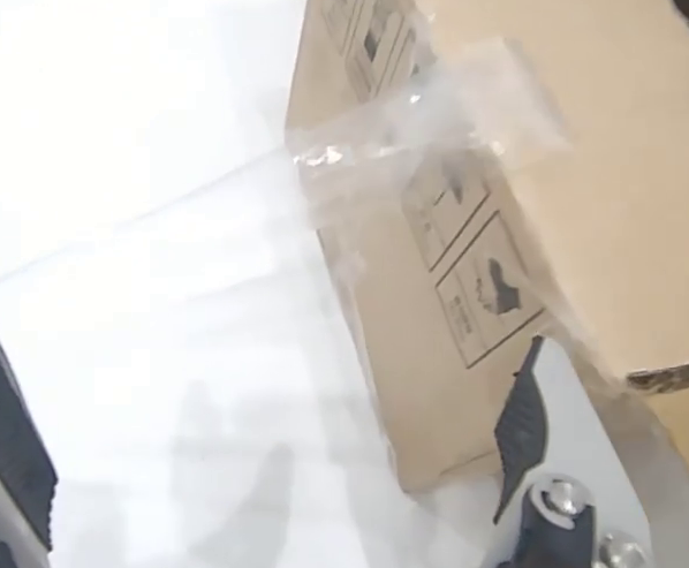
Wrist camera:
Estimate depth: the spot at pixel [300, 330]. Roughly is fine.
298 mm

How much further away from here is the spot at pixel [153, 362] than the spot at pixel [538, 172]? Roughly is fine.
100 mm

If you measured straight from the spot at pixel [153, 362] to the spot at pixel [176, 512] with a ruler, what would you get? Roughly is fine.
75 mm

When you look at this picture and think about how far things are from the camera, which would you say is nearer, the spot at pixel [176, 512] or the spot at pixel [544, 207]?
the spot at pixel [544, 207]

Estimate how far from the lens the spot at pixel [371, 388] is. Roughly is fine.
291 mm

